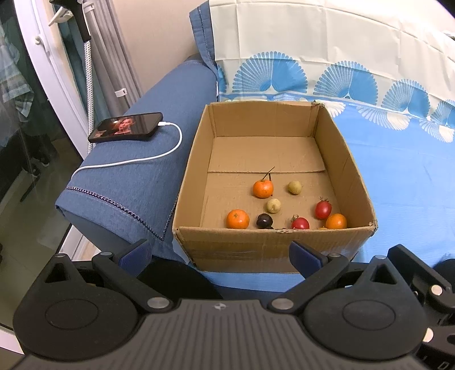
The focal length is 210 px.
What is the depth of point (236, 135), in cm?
54.0
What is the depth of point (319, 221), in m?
0.357
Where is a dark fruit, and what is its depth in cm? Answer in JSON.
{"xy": [264, 221], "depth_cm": 35.0}
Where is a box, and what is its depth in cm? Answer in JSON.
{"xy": [241, 139], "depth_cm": 53.3}
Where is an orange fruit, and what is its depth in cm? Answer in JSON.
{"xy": [237, 219], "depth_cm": 34.9}
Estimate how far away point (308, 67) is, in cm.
60.4
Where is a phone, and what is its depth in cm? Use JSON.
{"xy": [138, 126], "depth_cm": 37.5}
